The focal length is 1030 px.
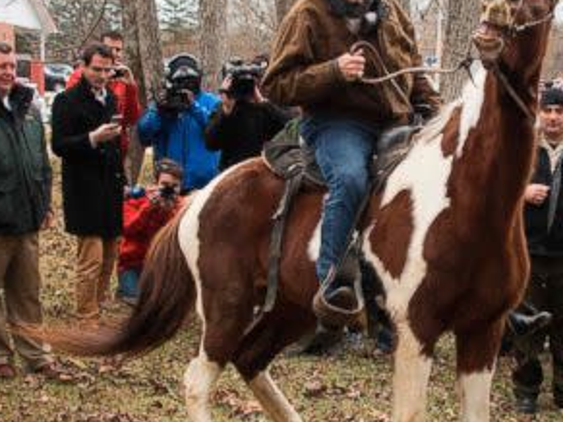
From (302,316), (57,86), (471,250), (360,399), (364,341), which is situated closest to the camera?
(471,250)

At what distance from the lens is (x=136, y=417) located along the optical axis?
688 cm

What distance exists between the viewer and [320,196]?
17.9 ft

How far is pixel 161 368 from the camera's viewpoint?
815 cm

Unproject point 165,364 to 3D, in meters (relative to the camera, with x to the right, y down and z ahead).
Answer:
(-0.92, 1.23, 8.28)

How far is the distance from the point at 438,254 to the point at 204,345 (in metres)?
1.66

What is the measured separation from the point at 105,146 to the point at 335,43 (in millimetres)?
3958

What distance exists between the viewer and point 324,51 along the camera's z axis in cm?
540

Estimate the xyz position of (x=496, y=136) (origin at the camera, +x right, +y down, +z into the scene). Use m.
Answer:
(0.99, -0.34, 4.68)

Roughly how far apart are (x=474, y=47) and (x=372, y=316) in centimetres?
149

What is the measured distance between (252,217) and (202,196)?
420 mm

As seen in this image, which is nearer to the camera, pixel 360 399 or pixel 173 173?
pixel 360 399

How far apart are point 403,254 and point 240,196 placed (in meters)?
1.26

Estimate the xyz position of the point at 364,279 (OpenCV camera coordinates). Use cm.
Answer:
(41, 34, 507)

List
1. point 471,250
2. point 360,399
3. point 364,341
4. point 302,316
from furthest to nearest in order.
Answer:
point 364,341
point 360,399
point 302,316
point 471,250

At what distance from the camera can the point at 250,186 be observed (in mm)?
5805

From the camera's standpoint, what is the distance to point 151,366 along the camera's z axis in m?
8.20

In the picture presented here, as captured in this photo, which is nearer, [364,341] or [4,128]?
[4,128]

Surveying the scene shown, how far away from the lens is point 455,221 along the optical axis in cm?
476

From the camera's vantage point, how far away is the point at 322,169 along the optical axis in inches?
209

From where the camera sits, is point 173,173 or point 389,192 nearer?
point 389,192

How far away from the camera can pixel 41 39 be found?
50.7m

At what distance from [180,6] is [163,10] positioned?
46.4 inches
